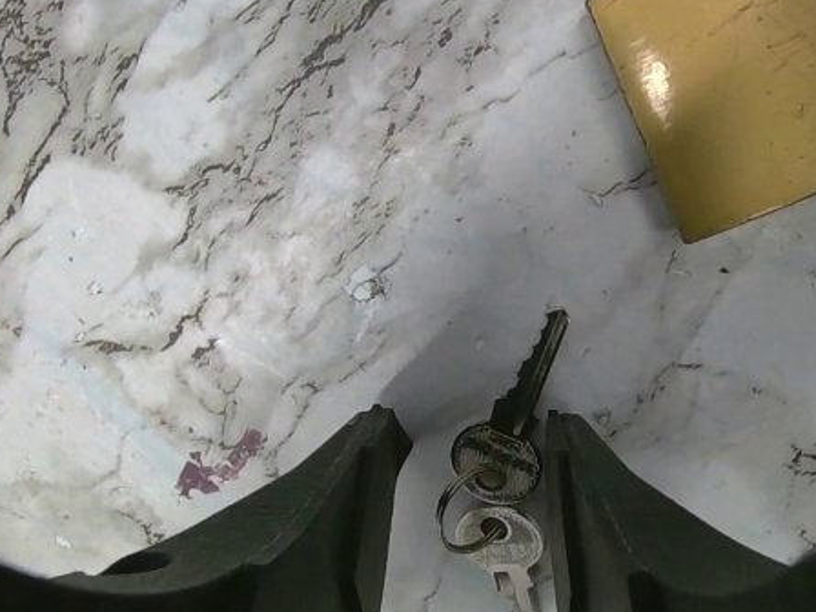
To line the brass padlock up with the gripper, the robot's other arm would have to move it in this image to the left.
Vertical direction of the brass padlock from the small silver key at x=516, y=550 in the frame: up
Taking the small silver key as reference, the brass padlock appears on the right side in the photo.
